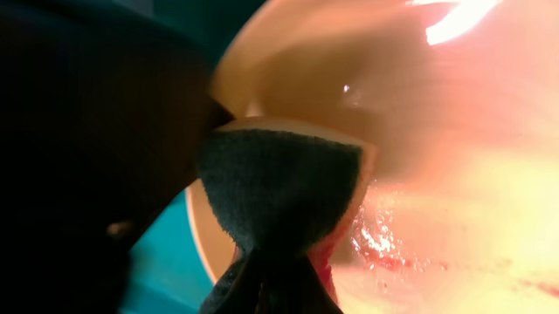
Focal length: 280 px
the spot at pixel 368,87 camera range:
4.3 in.
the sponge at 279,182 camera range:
3.3 in.
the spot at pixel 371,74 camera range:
4.2 in.
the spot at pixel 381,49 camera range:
4.0 in.
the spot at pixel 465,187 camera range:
4.1 in.
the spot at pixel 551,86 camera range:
3.4 in.
